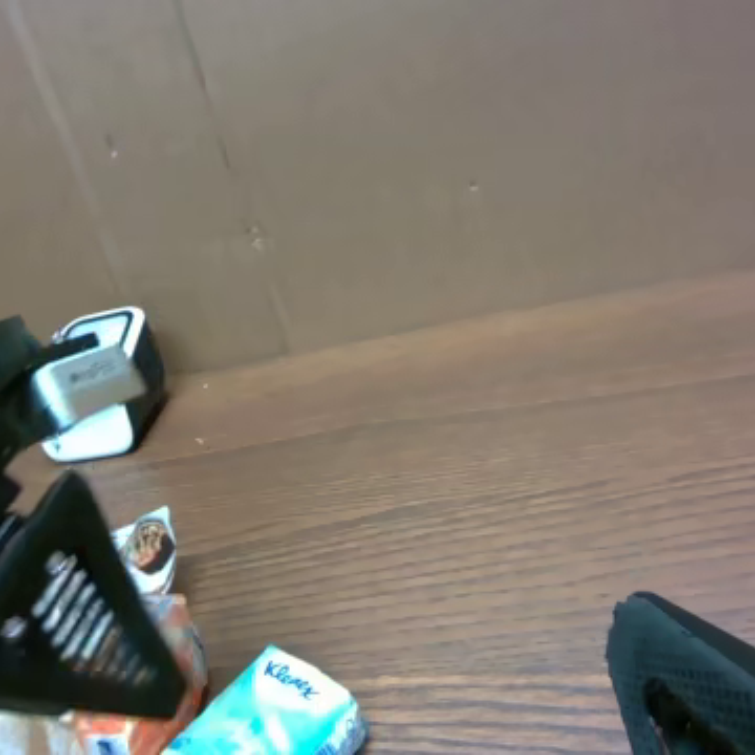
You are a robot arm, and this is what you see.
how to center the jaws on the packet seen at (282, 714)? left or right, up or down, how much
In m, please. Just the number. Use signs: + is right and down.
-0.003, 0.162

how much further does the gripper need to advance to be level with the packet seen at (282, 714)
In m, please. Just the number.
0.116

